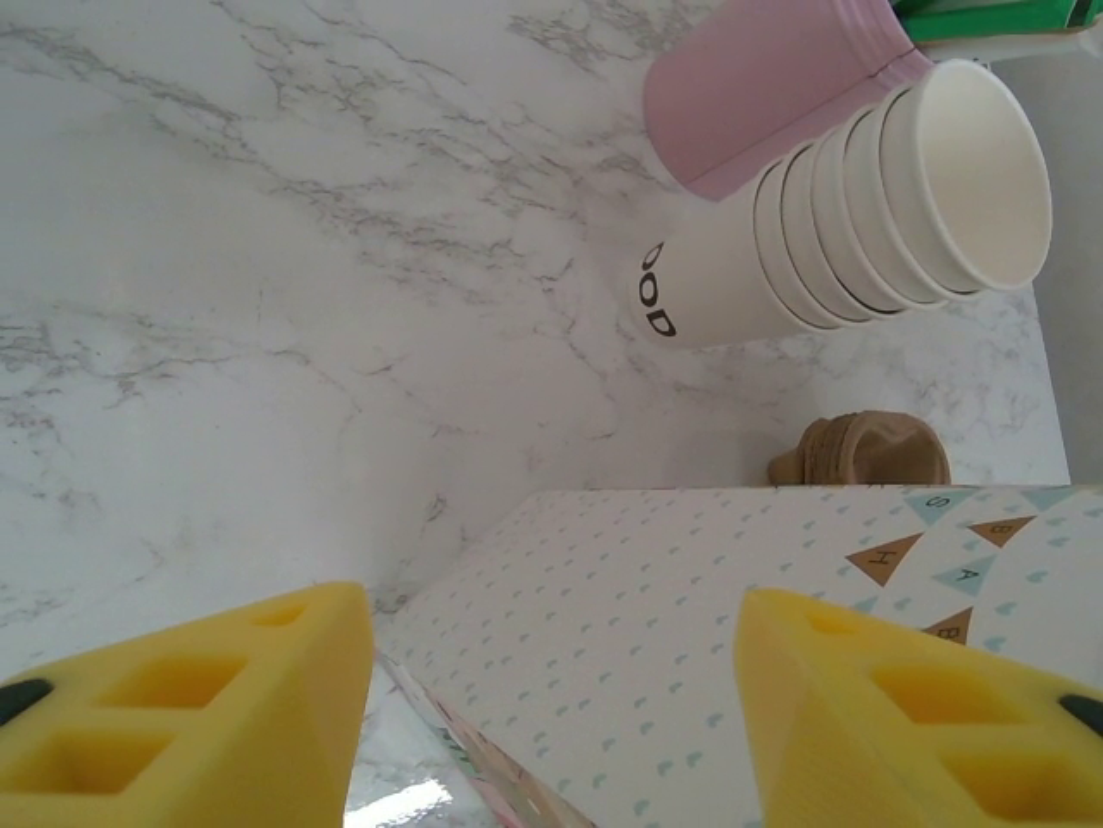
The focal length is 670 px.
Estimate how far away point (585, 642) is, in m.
0.20
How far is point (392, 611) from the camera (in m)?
0.31
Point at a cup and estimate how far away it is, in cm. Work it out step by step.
Location: (962, 164)
Edge pixels: (930, 75), (1002, 289)
Apparent size = √((1002 - 930)² + (289 - 75)²) = 226 px
Real size ≈ 8.2 cm
Distance = focal length × real size / apparent size = 670 × 8.2 / 226 = 24.3 cm
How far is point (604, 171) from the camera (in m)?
0.40
